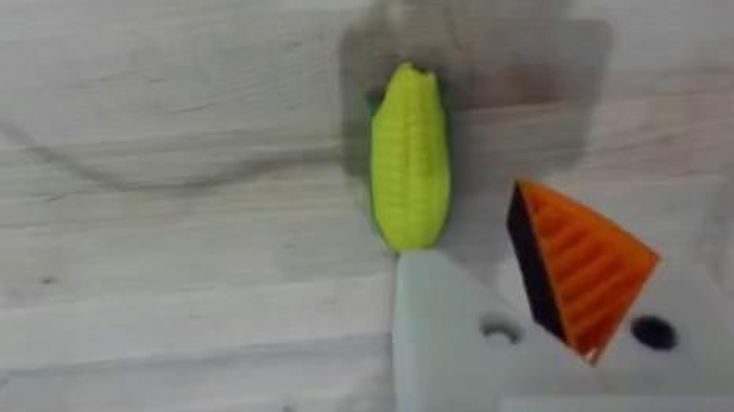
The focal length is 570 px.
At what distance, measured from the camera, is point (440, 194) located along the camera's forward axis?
0.228m

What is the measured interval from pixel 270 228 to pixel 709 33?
201 millimetres

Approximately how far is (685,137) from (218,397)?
0.272 meters

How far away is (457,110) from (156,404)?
0.233 metres

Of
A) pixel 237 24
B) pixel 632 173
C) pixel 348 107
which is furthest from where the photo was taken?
pixel 632 173

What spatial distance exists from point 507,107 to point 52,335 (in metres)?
0.250

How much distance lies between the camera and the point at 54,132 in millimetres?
237

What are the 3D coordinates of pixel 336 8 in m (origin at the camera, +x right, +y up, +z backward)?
(-0.011, 0.074, -0.214)

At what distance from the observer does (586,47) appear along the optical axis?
0.741ft

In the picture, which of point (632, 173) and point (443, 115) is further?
point (632, 173)

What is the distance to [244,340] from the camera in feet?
0.991

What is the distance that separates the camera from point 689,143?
0.824 ft

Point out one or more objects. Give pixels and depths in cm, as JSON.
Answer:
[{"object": "cob", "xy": [410, 159], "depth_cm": 21.8}]

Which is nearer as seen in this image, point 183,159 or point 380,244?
point 183,159

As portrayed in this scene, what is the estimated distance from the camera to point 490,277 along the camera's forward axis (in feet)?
0.944

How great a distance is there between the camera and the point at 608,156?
0.253 meters

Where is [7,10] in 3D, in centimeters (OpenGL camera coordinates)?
(-13.1, 7.1, -21.0)

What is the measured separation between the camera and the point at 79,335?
0.295 meters
